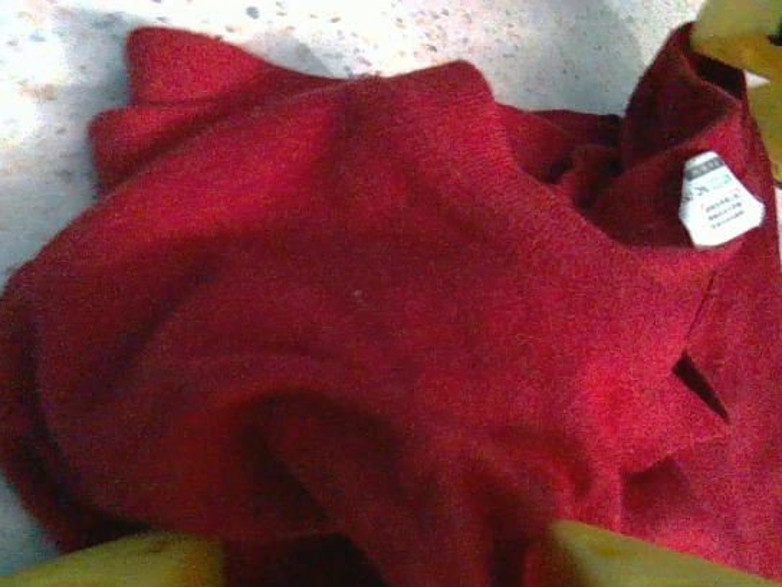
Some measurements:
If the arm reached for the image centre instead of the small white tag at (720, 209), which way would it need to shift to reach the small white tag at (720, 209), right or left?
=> Right.
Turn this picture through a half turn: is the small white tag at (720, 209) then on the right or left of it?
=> Left.
